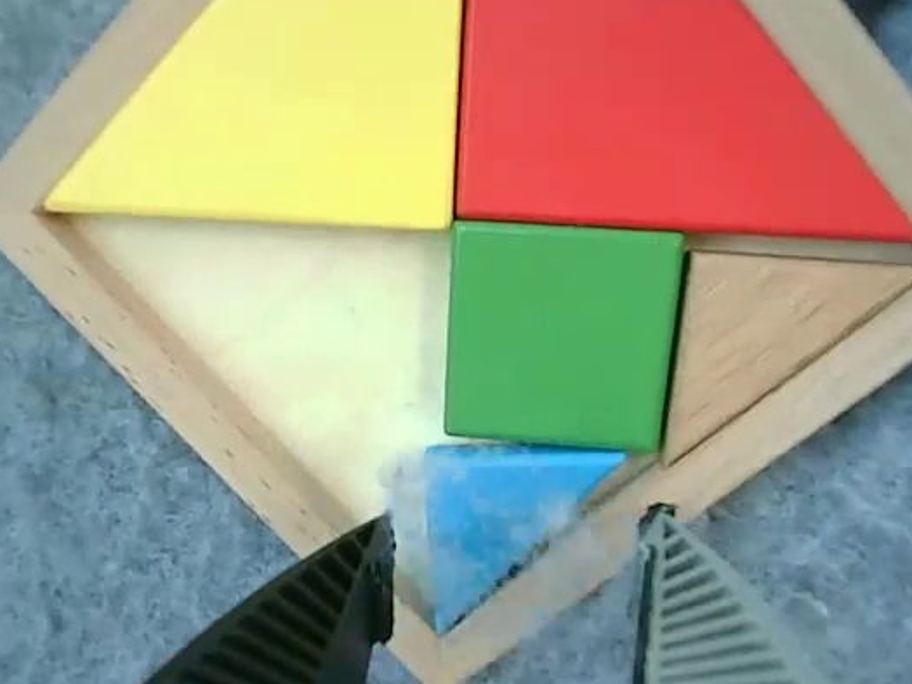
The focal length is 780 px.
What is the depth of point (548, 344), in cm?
12.4
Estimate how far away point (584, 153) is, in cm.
11.5
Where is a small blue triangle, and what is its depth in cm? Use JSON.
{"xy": [494, 514], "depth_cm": 12.7}
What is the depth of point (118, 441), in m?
0.151
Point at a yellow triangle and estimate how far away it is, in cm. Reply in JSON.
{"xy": [297, 118], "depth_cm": 12.0}
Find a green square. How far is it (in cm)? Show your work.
Position in the image: (563, 332)
Opposite edges: (449, 331), (674, 343)
Apparent span = √((674 - 449)² + (343 - 331)²) = 225 px
Actual span ≈ 3.5 cm
Depth = focal length · actual span / apparent span = 780 · 3.5 / 225 = 12.1 cm
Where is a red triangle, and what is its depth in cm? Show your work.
Position in the image: (662, 118)
Opposite edges: (460, 100), (832, 119)
Apparent span = √((832 - 460)² + (119 - 100)²) = 372 px
Actual span ≈ 5.2 cm
Depth = focal length · actual span / apparent span = 780 · 5.2 / 372 = 10.9 cm
